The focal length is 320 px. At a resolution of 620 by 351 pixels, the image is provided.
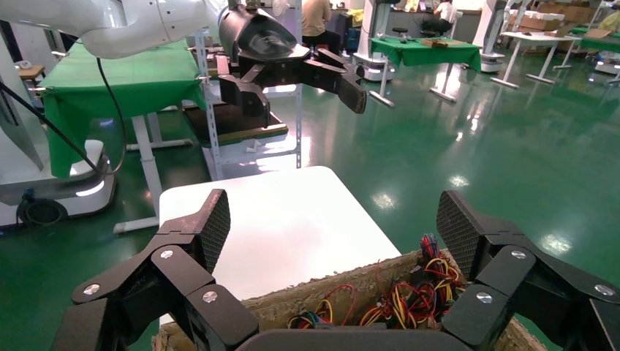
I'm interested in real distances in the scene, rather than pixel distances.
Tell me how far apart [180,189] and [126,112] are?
21.17 inches

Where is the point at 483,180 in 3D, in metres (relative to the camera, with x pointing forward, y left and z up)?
(2.378, -1.282, -0.008)

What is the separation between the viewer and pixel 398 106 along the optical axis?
349.7 cm

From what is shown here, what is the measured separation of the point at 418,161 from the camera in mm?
2543

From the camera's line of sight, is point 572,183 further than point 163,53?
Yes

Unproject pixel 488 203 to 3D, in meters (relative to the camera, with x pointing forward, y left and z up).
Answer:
(2.146, -1.187, -0.166)

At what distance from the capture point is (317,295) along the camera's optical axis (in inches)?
15.75

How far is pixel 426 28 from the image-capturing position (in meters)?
5.015

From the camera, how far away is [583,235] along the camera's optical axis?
1915mm

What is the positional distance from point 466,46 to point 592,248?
236.0 centimetres

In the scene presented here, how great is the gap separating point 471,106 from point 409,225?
2337 mm

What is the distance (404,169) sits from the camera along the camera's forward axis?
8.004 feet

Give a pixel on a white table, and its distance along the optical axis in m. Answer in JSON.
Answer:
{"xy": [293, 219], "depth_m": 0.925}

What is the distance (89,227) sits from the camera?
176.8 centimetres

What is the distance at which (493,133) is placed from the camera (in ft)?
9.902

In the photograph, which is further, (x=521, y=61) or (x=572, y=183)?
(x=521, y=61)

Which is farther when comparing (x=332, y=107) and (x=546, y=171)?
(x=332, y=107)

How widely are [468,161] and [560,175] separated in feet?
2.224
